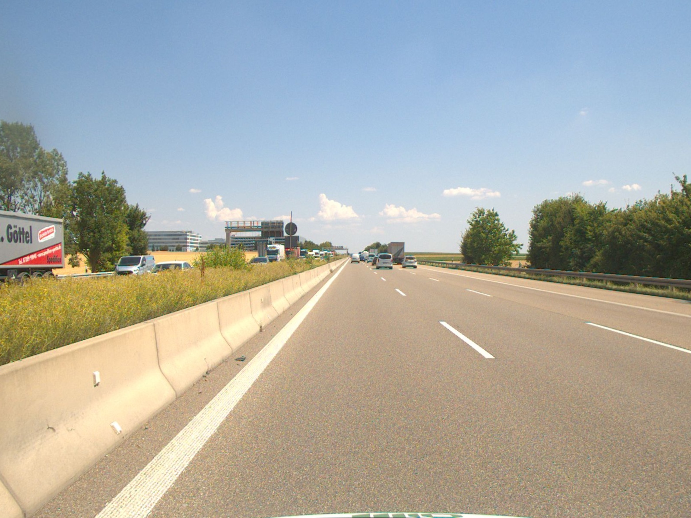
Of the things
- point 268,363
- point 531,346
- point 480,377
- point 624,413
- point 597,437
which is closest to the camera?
point 597,437

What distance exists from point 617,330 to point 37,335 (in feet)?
41.6

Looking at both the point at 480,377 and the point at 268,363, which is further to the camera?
the point at 268,363

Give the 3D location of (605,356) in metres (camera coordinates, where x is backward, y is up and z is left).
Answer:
(-11.10, -1.50, -4.18)

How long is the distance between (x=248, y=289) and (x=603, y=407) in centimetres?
956

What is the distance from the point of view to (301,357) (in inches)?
429

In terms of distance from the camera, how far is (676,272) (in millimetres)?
34567

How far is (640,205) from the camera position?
42.4 metres

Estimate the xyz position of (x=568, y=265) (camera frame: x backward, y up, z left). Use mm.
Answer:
(-50683, -456, -16374)

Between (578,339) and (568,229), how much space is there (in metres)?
38.9

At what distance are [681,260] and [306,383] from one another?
31.4 meters

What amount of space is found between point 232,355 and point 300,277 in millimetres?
17801

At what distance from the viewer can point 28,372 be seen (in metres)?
4.60

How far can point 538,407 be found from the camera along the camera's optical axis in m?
7.19

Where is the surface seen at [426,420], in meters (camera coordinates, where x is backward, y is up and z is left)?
(-6.65, -1.47, -0.77)

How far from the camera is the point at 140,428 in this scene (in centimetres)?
615

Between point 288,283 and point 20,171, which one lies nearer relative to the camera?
point 288,283

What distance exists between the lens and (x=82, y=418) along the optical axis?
17.5ft

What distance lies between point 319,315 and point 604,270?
31.7m

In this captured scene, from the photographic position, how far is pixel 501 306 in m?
22.7

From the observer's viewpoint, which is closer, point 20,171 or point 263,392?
point 263,392

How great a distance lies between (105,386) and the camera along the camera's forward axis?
5.93 meters

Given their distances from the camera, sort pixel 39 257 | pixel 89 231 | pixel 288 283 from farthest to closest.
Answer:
pixel 89 231 > pixel 39 257 > pixel 288 283
